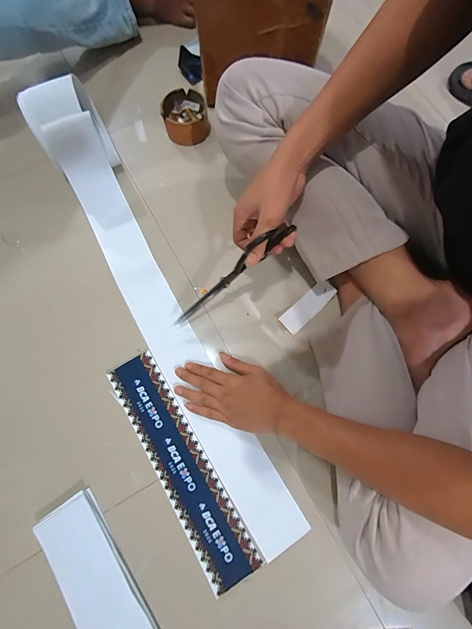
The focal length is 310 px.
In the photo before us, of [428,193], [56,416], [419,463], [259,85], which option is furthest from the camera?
[56,416]

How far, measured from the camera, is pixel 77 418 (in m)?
0.47

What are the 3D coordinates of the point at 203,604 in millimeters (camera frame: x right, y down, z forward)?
(-45, 392, 416)

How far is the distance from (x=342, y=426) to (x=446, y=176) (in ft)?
1.07

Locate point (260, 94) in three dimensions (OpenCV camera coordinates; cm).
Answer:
(3.1, -27.8, 39.0)

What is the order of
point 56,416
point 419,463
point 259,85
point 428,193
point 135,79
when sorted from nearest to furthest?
point 419,463
point 259,85
point 428,193
point 56,416
point 135,79

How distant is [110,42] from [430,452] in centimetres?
88.6

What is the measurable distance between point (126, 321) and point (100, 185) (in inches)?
9.95

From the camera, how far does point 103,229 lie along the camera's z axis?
1.776ft

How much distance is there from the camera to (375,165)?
16.46 inches

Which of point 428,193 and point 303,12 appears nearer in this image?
point 428,193

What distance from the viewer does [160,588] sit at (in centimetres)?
42.3

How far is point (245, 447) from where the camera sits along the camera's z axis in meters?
0.46

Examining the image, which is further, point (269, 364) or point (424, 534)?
point (269, 364)

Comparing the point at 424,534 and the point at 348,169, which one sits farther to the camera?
the point at 348,169

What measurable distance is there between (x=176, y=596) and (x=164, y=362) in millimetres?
319

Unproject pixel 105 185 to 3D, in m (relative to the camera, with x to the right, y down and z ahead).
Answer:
(-0.236, -0.233, 0.556)

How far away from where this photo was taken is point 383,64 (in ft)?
1.04

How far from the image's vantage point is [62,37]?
1.813 feet

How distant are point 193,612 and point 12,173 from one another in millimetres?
774

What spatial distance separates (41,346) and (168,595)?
15.95 inches

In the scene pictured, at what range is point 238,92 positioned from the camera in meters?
0.40

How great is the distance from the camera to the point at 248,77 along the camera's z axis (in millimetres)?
396
